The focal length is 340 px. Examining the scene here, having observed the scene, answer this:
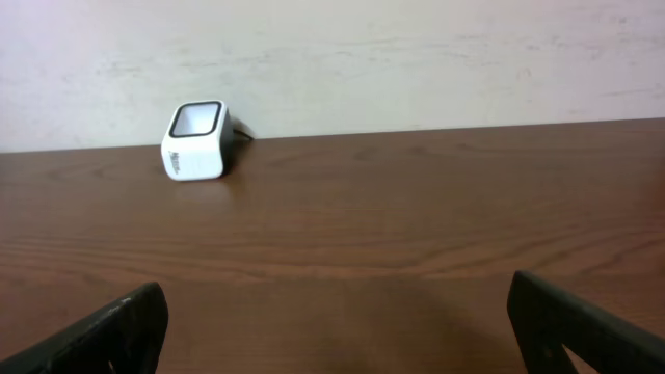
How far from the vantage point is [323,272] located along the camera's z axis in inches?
12.91

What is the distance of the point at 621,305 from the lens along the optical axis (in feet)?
0.89

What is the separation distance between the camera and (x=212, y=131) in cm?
48.9

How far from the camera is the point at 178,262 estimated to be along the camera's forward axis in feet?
1.18

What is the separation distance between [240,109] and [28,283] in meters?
0.38

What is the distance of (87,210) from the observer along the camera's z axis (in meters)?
0.46

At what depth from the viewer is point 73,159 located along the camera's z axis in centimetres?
61.5

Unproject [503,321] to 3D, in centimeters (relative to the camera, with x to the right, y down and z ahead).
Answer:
(13.9, 10.9, 26.7)

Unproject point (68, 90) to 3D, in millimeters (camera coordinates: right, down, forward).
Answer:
(-466, -169, 595)

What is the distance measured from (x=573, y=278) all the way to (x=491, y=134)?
320mm

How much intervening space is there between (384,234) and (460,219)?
89mm

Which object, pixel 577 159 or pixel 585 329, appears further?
pixel 577 159

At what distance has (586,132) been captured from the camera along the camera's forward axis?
54.4 centimetres

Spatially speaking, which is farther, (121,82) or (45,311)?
(121,82)

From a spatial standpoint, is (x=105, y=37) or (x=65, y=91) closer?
(x=105, y=37)

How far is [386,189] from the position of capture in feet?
1.46

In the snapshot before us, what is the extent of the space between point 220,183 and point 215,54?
21.8cm

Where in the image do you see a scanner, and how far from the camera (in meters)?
(195,140), 0.480 meters
